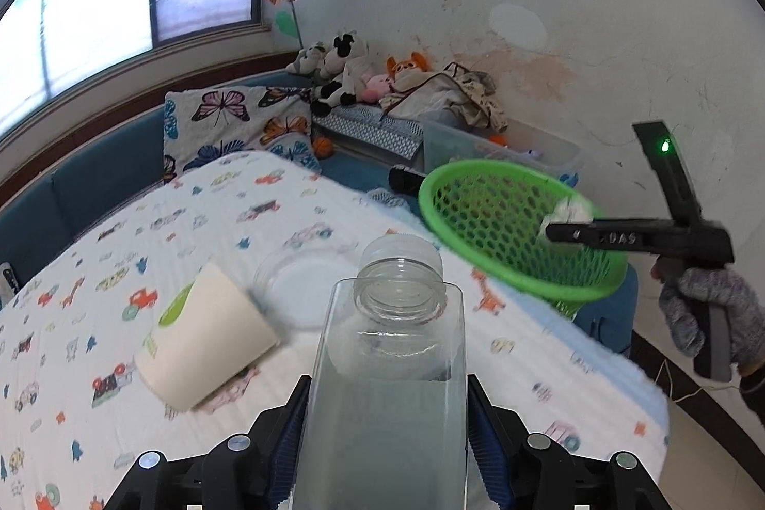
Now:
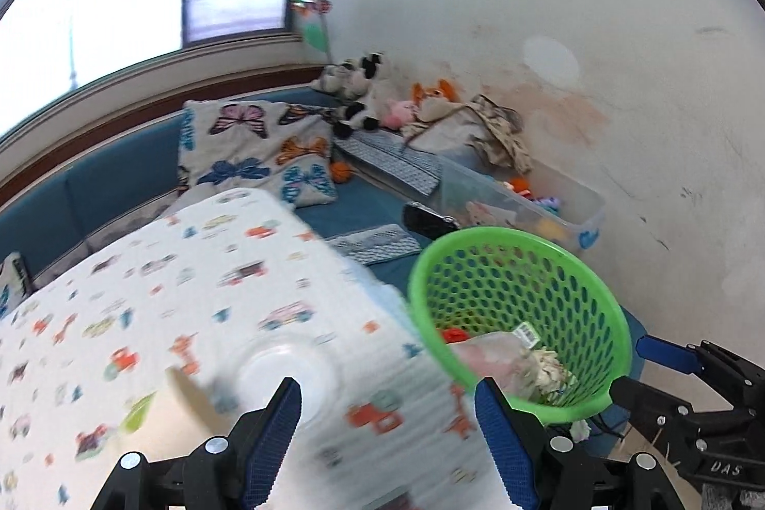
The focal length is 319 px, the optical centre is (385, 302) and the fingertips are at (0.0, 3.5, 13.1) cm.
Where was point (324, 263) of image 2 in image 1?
[337, 193]
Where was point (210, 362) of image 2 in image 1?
[239, 280]
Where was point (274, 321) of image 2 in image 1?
[297, 240]
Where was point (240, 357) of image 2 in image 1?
[268, 272]
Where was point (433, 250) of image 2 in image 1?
[432, 177]
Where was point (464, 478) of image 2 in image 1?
[503, 348]
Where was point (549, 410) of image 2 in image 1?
[565, 288]
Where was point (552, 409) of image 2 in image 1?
[567, 287]
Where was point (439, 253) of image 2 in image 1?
[439, 179]
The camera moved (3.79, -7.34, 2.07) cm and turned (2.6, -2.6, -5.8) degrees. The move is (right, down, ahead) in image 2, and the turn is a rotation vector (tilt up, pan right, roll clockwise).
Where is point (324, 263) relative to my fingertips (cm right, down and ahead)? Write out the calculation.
Match in image 1: (337, 193)
Lens distortion: too large to triangulate
Estimated depth ≈ 35.1 cm
Right of the camera = (x − centre x) × depth ÷ focal length = (324 − 385) × 35.1 ÷ 319 = -6.7 cm
Down from the camera = (y − centre y) × depth ÷ focal length = (263 − 302) × 35.1 ÷ 319 = -4.3 cm
Offset = (right, down, depth) − fingertips = (-6.7, -4.3, 35.1) − (0.0, 3.5, 13.1) = (-6.7, -7.8, 22.0) cm
If I closed now, would that point be between the fingertips? no
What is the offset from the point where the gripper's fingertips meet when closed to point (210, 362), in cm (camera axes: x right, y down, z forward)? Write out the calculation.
Match in image 1: (239, 280)
Lens distortion: too large to triangulate
Estimated depth ≈ 25.1 cm
Right of the camera ≈ -15.6 cm
Down from the camera ≈ 5.4 cm
Offset = (right, down, depth) − fingertips = (-15.6, 5.4, 25.1) − (0.0, 3.5, 13.1) = (-15.6, 1.9, 12.0) cm
If I closed now, would that point be between the fingertips? no
